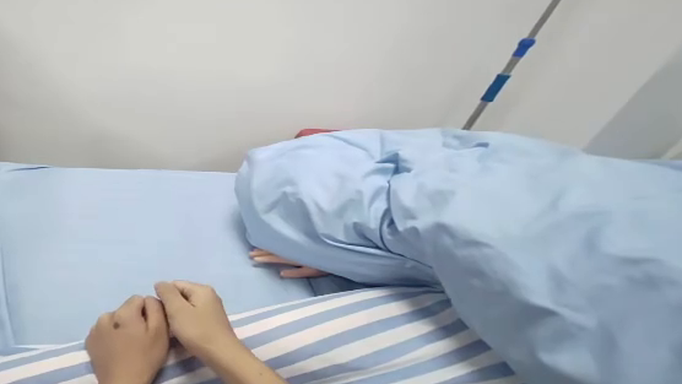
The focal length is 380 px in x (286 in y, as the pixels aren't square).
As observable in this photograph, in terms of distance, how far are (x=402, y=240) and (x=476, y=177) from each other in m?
0.118

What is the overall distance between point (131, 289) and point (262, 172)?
1.008 ft

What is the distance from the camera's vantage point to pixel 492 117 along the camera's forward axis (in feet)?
4.803

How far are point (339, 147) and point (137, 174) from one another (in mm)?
521

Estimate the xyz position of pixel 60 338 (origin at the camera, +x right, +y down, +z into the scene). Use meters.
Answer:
(-0.337, 0.248, 0.393)

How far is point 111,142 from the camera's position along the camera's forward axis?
1050 mm

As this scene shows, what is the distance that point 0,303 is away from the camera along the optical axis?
0.392 metres

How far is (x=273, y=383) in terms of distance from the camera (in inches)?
11.75

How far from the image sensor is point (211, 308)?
0.343m

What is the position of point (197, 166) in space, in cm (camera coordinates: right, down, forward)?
(-44.6, -10.9, 116.5)

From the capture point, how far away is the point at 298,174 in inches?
21.78

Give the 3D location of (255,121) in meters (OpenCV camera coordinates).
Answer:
(-0.258, -0.293, 1.187)

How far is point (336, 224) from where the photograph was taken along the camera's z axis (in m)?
0.519

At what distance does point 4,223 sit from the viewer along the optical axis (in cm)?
51.4

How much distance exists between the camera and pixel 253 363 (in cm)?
30.8
